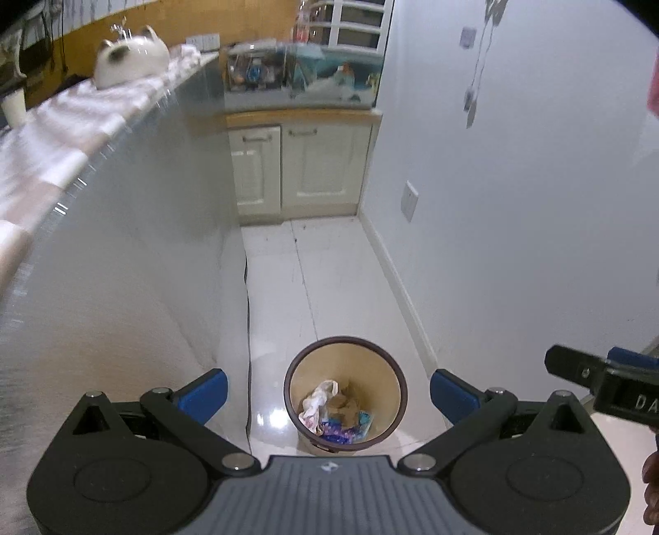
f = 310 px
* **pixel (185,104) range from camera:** 34.5 cm
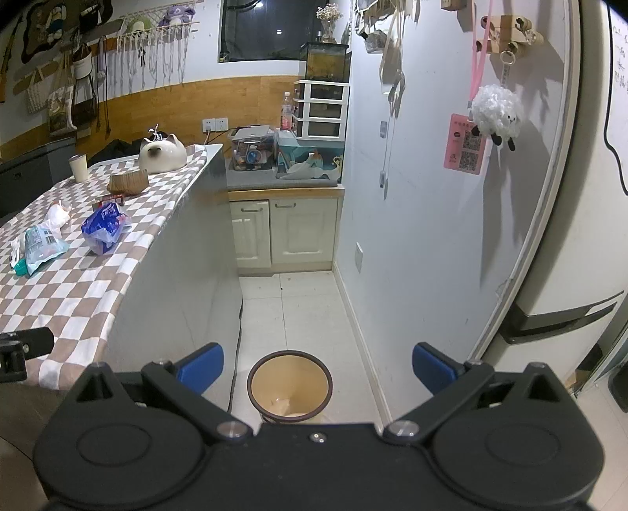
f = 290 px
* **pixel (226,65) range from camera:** 141.2 cm
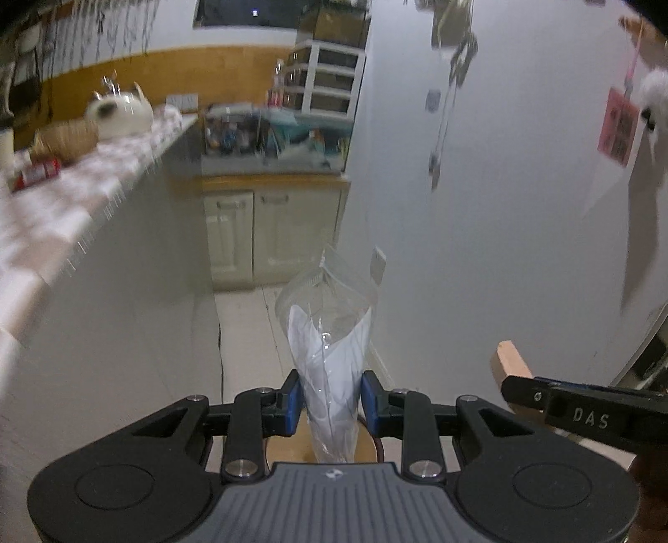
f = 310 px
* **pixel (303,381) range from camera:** 12.6 cm
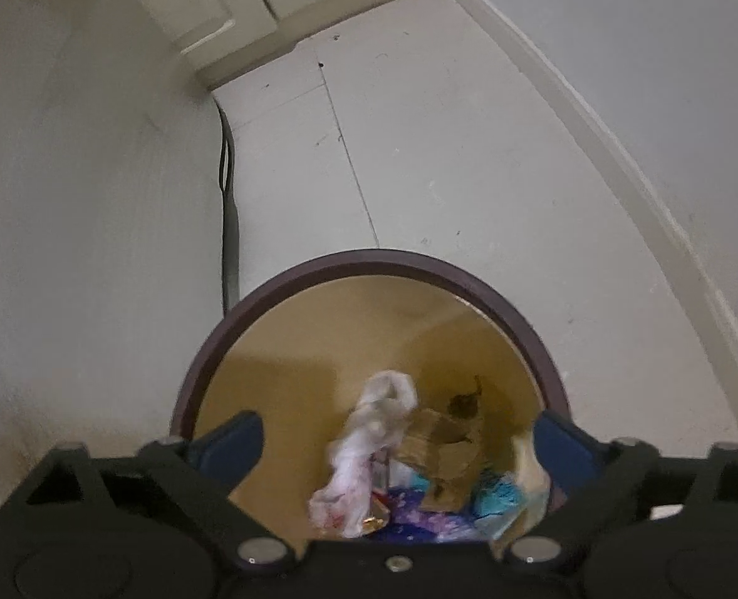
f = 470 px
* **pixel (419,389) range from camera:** 42.5 cm
